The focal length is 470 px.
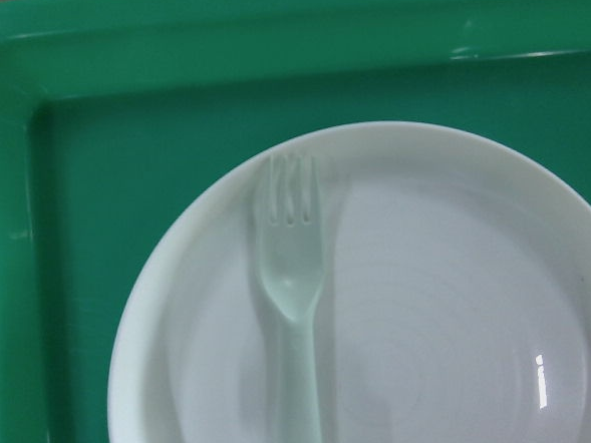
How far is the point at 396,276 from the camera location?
0.153 m

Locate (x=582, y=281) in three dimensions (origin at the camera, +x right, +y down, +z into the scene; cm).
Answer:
(9.5, 2.0, 15.6)

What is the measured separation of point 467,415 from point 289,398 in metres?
0.059

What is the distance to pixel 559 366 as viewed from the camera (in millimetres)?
157

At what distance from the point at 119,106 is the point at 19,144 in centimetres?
3.5

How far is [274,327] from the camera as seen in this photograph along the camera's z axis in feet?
0.493

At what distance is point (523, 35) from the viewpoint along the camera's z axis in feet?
0.516

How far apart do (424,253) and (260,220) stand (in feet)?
0.181

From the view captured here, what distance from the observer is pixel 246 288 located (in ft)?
0.498

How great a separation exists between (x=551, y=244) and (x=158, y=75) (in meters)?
0.142

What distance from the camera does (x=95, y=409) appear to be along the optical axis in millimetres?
152

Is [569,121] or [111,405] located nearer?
[111,405]

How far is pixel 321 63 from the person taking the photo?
0.156 metres

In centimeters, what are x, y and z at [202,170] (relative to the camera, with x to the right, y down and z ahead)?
(-3.1, -1.7, 15.5)

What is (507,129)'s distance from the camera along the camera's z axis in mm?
161

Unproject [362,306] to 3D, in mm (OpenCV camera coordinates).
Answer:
(22, 28, 152)

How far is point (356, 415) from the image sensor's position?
0.150m

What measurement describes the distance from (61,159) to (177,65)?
0.050 metres

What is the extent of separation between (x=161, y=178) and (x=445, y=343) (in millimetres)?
109
